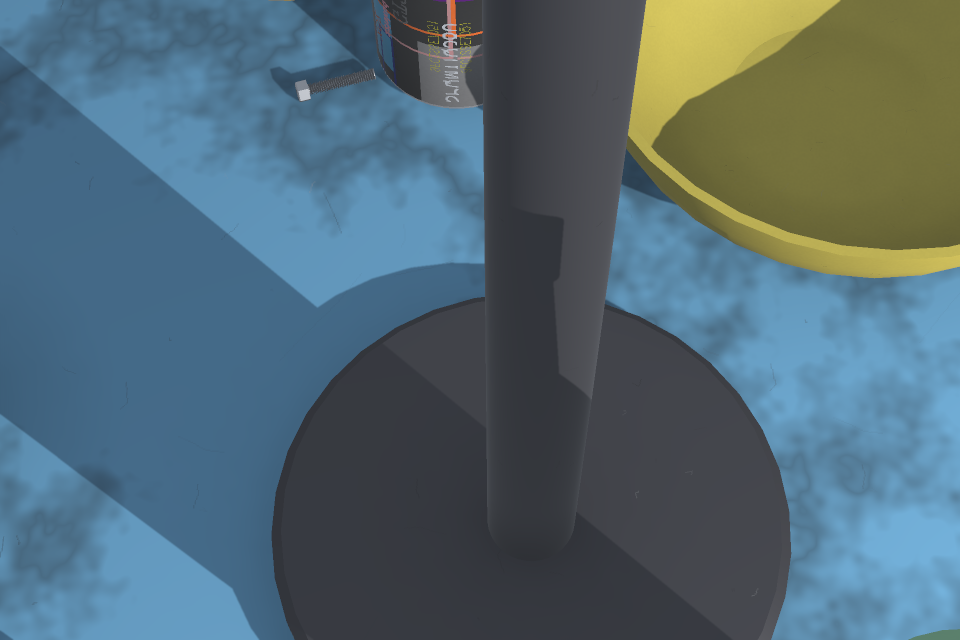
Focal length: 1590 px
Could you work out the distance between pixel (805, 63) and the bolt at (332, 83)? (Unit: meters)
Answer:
0.153 metres
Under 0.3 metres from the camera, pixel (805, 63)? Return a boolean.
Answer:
False
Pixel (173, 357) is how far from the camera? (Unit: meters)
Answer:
0.474 metres
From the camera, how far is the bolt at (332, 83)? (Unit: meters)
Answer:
0.513 metres
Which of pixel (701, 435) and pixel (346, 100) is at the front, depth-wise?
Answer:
Pixel (701, 435)
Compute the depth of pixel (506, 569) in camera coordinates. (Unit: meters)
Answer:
0.430 metres
